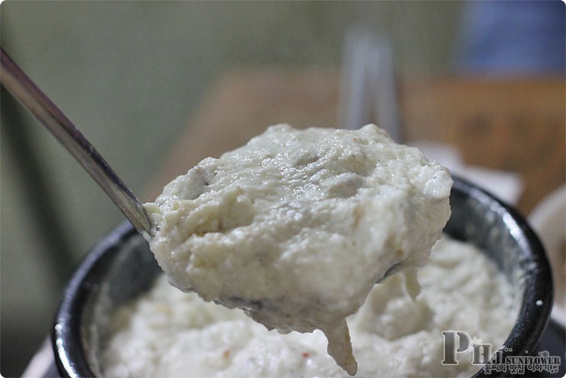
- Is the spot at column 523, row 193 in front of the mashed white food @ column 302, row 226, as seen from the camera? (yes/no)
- No.
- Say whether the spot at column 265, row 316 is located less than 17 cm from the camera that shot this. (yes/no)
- No.
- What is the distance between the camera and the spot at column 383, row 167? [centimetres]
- Looks like 28.7 cm.
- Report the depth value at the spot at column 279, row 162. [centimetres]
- Roughly 29.3 cm.
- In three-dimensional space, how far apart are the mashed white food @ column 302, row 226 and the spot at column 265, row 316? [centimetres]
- Roughly 2.9 cm in a straight line.
